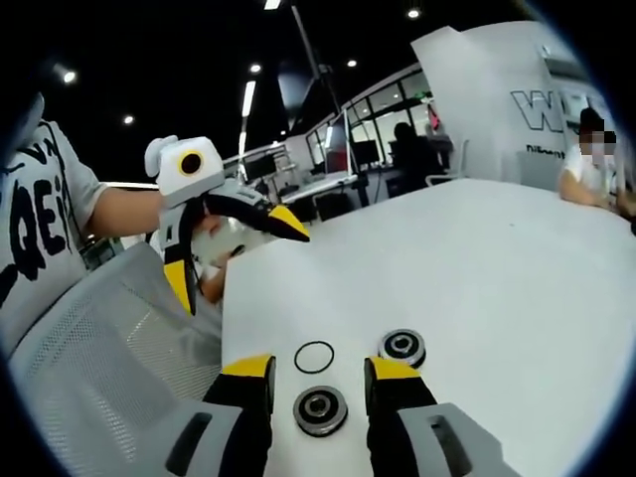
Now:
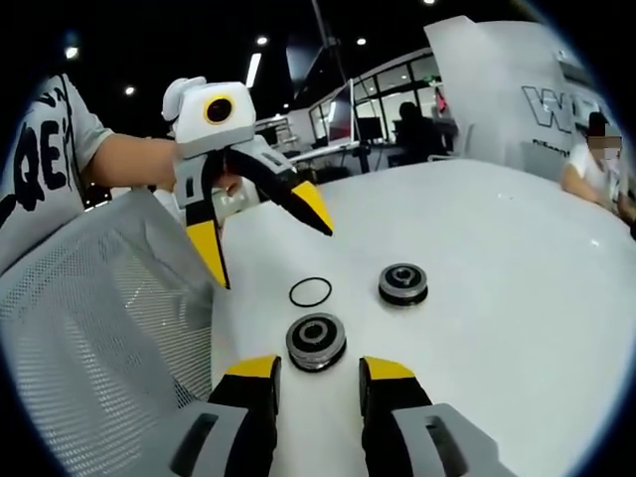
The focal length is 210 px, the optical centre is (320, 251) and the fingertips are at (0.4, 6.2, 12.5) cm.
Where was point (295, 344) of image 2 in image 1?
[302, 415]
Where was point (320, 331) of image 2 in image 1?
[324, 405]
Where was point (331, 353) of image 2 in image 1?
[335, 422]
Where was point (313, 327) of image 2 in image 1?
[317, 401]
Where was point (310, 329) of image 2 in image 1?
[314, 403]
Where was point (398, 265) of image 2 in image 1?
[399, 332]
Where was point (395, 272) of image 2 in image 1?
[394, 341]
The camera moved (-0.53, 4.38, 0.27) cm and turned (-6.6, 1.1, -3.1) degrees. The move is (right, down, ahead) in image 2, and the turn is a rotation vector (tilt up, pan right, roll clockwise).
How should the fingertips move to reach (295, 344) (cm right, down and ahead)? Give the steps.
Same point in image 1: (302, 415)
Lens distortion: too large to triangulate
Estimated depth: about 13.2 cm
Right of the camera: about -1.7 cm
Down from the camera: about 6.3 cm
Offset = (right, down, depth) - fingertips = (-1.7, 6.3, 13.2) - (0.4, 6.2, 12.5) = (-2.1, 0.1, 0.7) cm
Between the fingers? maybe
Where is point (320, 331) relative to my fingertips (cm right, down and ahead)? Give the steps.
Same point in image 1: (324, 405)
Lens distortion: too large to triangulate
Estimated depth: about 13.7 cm
Right of the camera: about 0.0 cm
Down from the camera: about 5.5 cm
Offset = (right, down, depth) - fingertips = (0.0, 5.5, 13.7) - (0.4, 6.2, 12.5) = (-0.4, -0.7, 1.2) cm
Between the fingers? maybe
